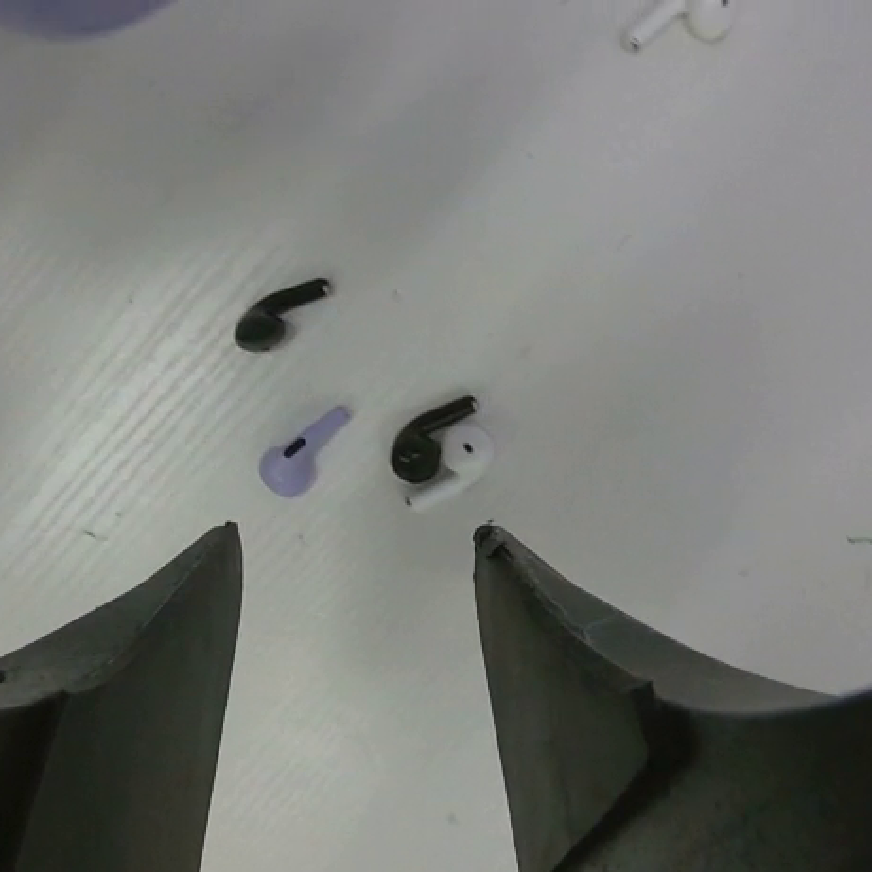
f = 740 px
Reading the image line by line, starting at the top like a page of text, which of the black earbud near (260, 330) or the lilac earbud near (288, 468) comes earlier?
The black earbud

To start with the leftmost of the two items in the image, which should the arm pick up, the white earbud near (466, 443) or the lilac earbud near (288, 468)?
The lilac earbud

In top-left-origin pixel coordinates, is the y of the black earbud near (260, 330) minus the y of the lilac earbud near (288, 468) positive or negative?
Negative

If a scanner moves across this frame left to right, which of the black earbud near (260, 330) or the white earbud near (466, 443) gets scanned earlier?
The black earbud

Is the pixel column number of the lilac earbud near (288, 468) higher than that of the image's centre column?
No

